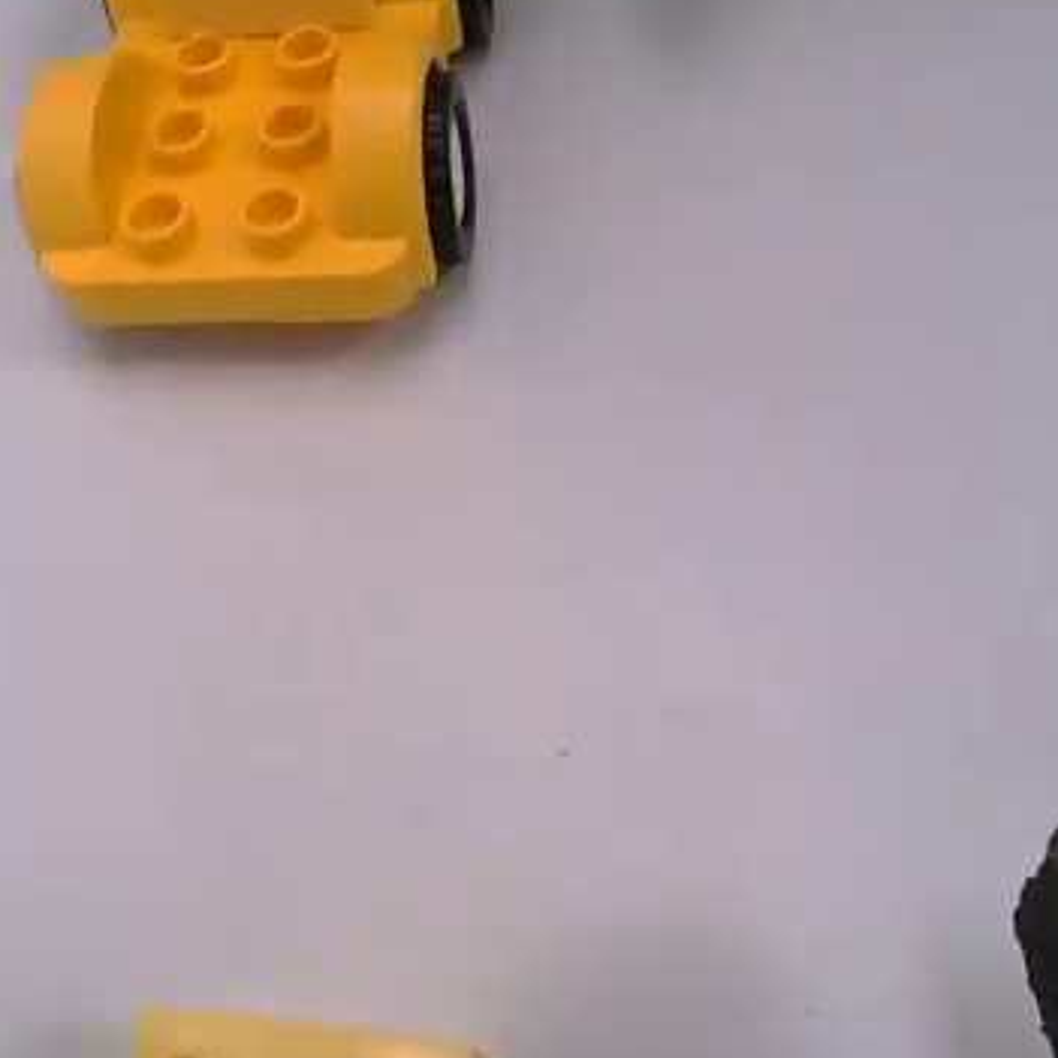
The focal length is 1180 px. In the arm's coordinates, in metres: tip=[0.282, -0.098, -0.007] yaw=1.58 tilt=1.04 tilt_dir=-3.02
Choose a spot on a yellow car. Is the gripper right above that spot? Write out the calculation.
Yellow car: pixel (230, 170)
Spot straight below the gripper: (517, 959)
Error right in the picture ≈ -0.032 m
Error up in the picture ≈ 0.099 m
Picture right, in the arm's axes = (cos(yaw), sin(yaw)) = (cos(1.58), sin(1.58)) = (-0.009, 1.000)
Picture up, in the arm's axes = (-sin(yaw), cos(yaw)) = (-1.000, -0.009)
Move = error right × picture right + error up × picture up = -0.032 × (-0.009, 1.000) + 0.099 × (-1.000, -0.009) = (-0.099, -0.033) m
New position = tip + move = (0.282, -0.098) + (-0.099, -0.033) = (0.183, -0.131) m
Distance to move = √((-0.099)² + (-0.033)²) = 0.104 m
Lined up (within 0.02 m)? 0.104 ≥ 0.02, so no
